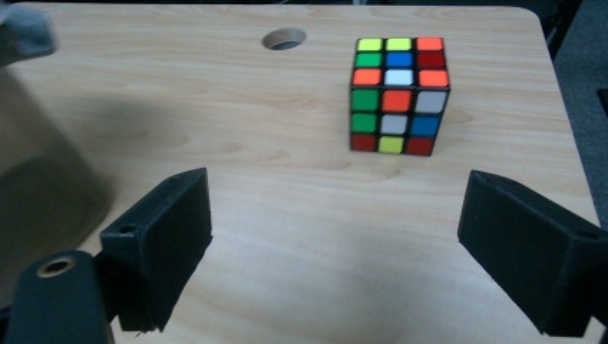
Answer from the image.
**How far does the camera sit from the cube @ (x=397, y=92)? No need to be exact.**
18 centimeters

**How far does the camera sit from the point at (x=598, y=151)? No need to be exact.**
94 centimeters

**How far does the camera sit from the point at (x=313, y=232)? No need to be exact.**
19 centimeters

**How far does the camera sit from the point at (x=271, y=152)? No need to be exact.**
23 centimeters

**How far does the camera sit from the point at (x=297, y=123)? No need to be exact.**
25 centimeters

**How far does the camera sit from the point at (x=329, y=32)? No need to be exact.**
34 centimeters

